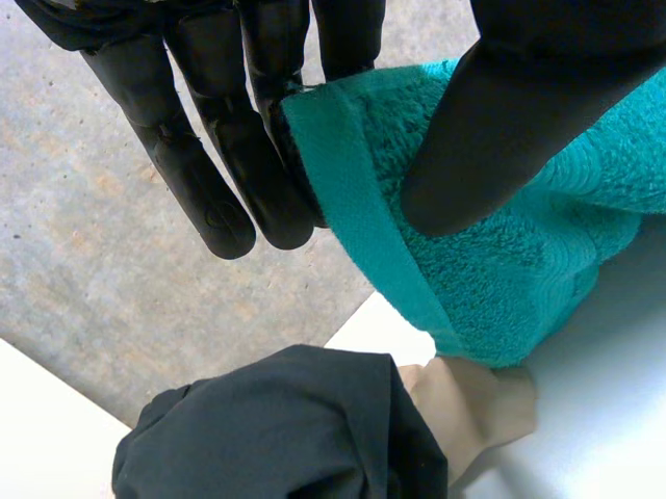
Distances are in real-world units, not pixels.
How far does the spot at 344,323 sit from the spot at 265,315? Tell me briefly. That's roughly 5.7 inches.
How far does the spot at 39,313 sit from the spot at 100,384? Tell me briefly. That's roughly 5.5 inches.
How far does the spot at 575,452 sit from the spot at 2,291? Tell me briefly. That's roughly 27.7 inches.
